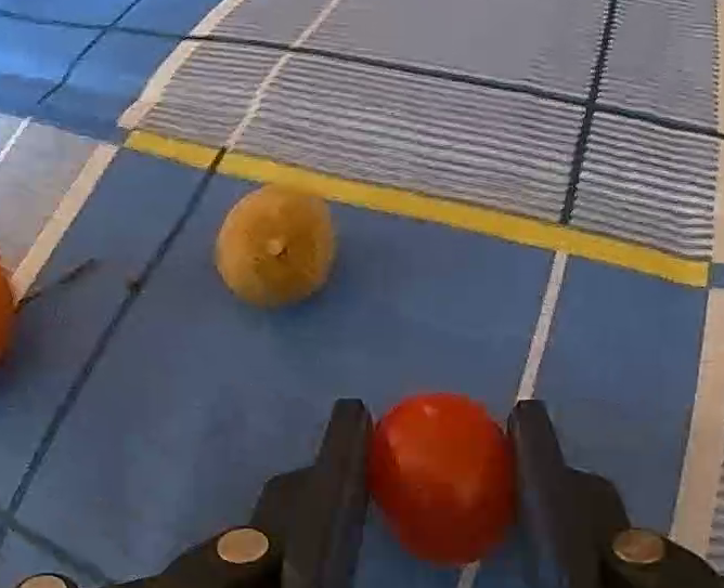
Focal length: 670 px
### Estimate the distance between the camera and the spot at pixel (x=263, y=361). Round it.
0.14 metres.

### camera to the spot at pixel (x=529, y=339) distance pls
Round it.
0.14 metres.

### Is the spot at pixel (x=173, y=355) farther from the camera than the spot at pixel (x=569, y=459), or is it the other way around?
The spot at pixel (x=173, y=355).

